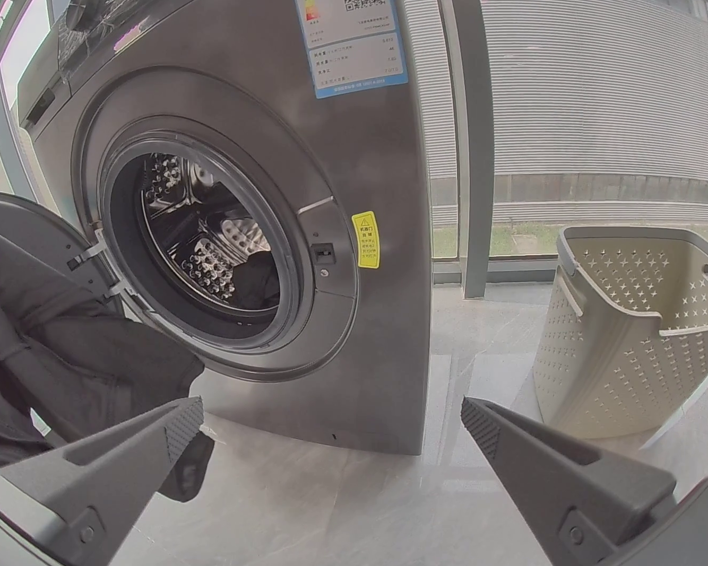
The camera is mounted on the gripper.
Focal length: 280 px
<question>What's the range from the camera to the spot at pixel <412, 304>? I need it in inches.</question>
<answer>10.6in</answer>
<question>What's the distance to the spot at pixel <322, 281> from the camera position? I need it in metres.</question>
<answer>0.283m</answer>
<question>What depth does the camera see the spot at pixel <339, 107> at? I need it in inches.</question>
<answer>6.9in</answer>
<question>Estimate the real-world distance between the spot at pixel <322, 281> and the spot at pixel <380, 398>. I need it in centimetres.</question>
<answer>20.5cm</answer>
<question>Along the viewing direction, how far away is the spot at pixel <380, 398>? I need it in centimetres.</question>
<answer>38.0cm</answer>
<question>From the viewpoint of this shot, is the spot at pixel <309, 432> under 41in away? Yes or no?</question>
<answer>yes</answer>
